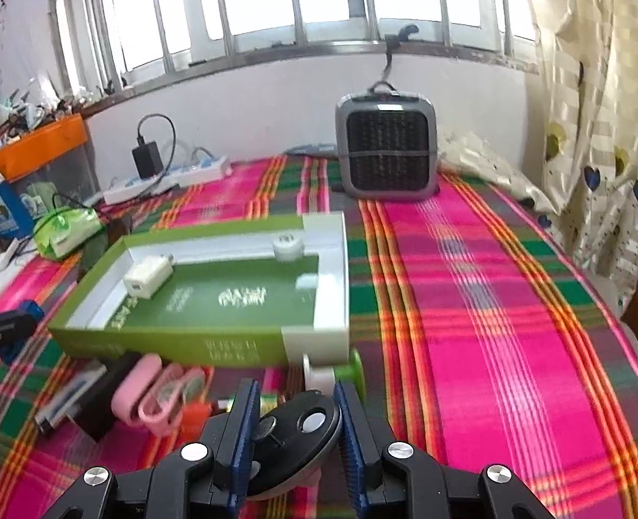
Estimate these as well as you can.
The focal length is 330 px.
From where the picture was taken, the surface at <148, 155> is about 531 mm away.
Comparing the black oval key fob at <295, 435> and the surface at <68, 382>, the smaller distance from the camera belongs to the black oval key fob at <295, 435>.
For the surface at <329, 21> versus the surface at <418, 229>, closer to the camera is the surface at <418, 229>.
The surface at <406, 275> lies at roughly 269 mm from the camera.
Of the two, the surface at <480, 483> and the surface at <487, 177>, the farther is the surface at <487, 177>.
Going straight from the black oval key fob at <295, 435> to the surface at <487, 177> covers 490 mm.
